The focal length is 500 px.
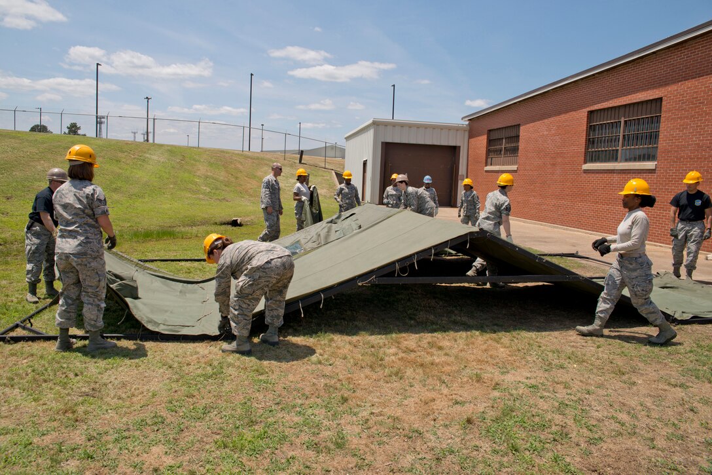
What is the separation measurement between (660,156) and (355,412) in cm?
1157

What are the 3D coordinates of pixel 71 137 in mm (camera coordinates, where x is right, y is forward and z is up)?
(-16911, 29844, 5955)

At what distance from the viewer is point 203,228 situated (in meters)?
14.6

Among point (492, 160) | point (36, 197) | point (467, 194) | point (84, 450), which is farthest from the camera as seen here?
point (492, 160)

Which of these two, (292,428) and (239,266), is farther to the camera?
(239,266)

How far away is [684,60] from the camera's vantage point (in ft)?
36.9

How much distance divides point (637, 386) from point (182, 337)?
3810 mm

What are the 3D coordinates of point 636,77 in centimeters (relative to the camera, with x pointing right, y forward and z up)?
(710, 1270, 404)

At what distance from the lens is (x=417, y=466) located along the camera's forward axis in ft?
8.91

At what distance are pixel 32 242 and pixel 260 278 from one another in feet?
11.5

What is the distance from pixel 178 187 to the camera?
80.9 ft

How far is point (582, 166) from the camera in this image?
48.3 ft

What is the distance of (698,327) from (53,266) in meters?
7.52

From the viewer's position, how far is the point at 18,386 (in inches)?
140

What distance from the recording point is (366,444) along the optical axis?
9.58 ft

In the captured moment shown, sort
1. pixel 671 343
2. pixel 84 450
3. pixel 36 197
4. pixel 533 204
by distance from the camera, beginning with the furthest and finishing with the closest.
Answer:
1. pixel 533 204
2. pixel 36 197
3. pixel 671 343
4. pixel 84 450

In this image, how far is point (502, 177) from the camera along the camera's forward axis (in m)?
7.42

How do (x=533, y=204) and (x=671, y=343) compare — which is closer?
(x=671, y=343)

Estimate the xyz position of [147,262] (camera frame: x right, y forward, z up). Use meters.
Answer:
(-3.54, 8.52, -0.42)

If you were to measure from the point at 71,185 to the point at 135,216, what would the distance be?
13211 mm

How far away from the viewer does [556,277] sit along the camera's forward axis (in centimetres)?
530

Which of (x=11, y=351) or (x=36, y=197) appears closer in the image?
(x=11, y=351)

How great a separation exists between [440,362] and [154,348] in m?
2.49
